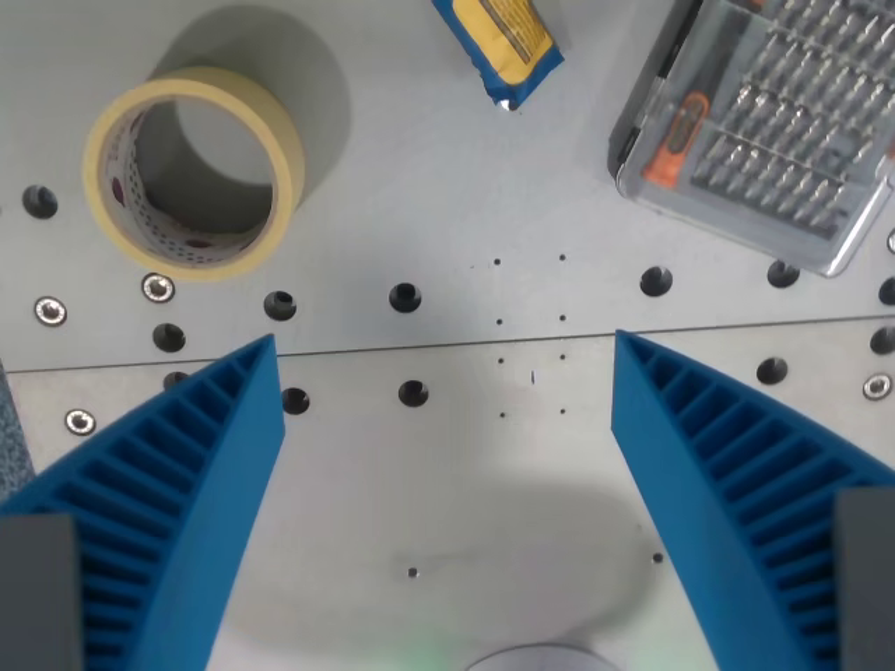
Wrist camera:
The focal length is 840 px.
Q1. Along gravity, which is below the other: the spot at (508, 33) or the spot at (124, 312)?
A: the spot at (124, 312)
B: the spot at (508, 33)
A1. A

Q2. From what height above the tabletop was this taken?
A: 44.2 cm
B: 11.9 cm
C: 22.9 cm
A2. A

